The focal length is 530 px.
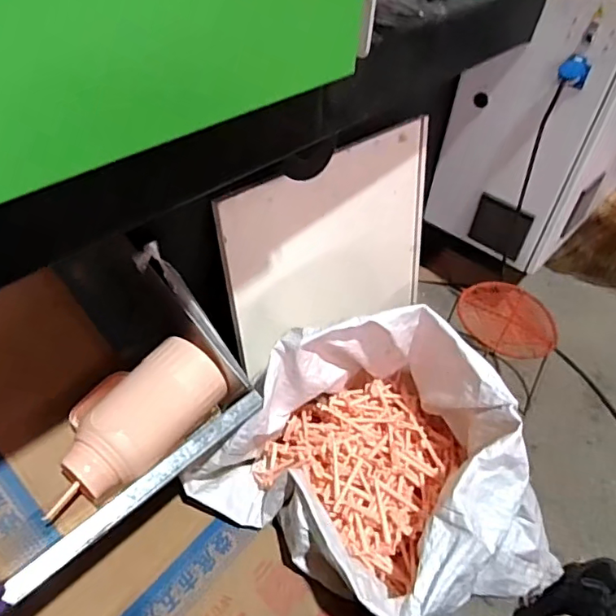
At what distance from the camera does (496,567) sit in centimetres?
97.8

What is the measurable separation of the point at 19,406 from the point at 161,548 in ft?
1.050

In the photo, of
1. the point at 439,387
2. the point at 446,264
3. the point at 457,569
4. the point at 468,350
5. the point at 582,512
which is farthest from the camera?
the point at 446,264

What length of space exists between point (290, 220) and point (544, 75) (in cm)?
65.3

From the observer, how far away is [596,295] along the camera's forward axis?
1580 mm

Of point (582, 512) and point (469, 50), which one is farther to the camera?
point (582, 512)

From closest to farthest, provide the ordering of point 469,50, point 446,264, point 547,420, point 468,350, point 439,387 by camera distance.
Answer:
point 468,350 → point 439,387 → point 469,50 → point 547,420 → point 446,264

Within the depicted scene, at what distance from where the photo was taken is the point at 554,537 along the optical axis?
1114mm

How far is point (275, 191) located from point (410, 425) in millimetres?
470

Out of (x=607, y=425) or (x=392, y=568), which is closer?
(x=392, y=568)

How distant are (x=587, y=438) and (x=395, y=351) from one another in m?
0.668

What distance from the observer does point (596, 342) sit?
4.991 ft

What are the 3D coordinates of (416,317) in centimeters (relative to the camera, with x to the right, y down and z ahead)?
(16.4, 1.5, 80.5)

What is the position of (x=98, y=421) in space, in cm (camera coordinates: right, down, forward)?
(-30.2, 16.3, 77.7)

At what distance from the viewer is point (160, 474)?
0.730m

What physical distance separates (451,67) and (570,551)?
99.5 centimetres

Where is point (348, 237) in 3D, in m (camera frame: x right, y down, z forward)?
(0.086, -0.149, 1.119)

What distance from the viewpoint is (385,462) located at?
859 millimetres

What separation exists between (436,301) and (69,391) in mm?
1033

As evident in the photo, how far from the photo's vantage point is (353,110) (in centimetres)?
75.3

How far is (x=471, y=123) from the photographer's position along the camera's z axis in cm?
128.9

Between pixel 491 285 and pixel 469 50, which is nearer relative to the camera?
pixel 469 50

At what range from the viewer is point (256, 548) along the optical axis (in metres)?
0.881
